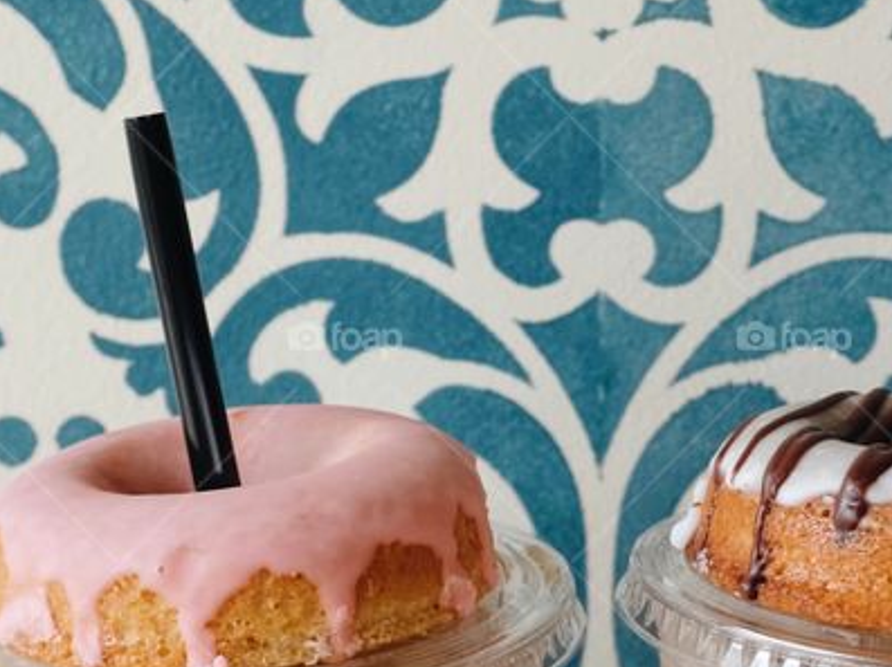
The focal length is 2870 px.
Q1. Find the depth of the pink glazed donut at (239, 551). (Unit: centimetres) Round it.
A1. around 42 centimetres

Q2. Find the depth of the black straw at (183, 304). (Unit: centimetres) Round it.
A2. around 45 centimetres

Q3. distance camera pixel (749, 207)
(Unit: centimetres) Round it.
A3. around 53 centimetres

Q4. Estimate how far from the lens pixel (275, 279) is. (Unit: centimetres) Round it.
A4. around 53 centimetres

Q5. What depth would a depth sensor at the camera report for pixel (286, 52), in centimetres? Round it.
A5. around 52 centimetres

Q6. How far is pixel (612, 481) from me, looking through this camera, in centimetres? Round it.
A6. around 54 centimetres

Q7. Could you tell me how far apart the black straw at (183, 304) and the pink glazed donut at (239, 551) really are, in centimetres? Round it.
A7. around 5 centimetres

